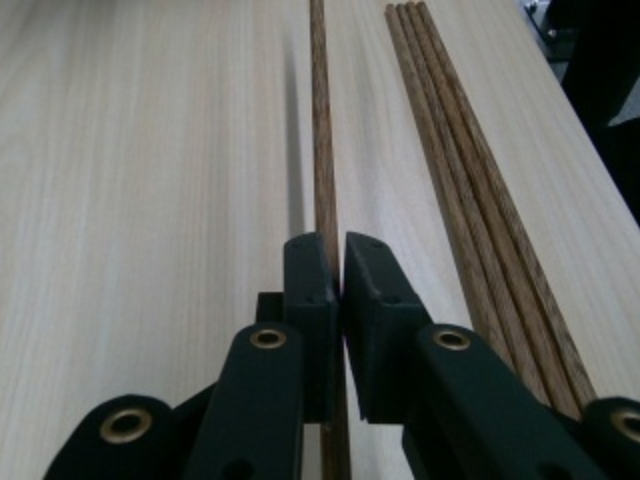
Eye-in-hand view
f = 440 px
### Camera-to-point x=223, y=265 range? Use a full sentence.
Point x=223, y=265 sits 146 mm from the camera.

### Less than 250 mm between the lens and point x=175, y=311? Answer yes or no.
yes

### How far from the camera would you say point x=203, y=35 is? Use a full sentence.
The depth of point x=203, y=35 is 206 mm.

